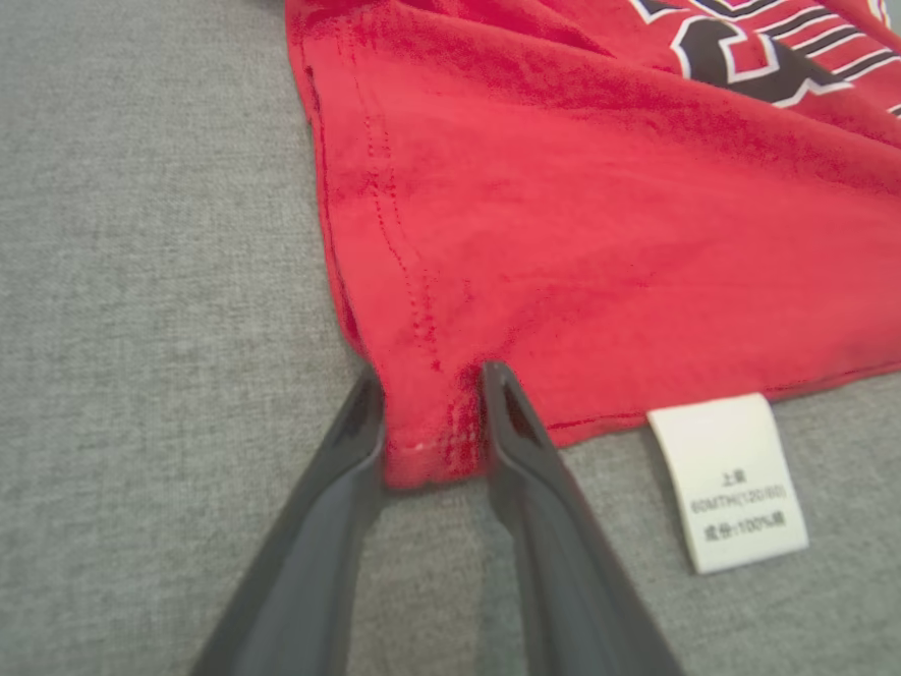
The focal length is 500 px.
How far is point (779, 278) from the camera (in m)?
0.130
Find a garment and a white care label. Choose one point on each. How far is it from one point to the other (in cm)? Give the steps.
Garment: pixel (681, 202), depth ≈ 14.1 cm
White care label: pixel (718, 436), depth ≈ 10.1 cm
Gap across the image ≈ 6.2 cm
Depth gap = 14.1 − 10.1 = 4.0 cm
Distance = √(gap across the image² + depth gap²) = √(6.2² + 4.0²) = 7.4 cm
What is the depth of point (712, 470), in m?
0.097
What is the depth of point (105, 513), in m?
0.082
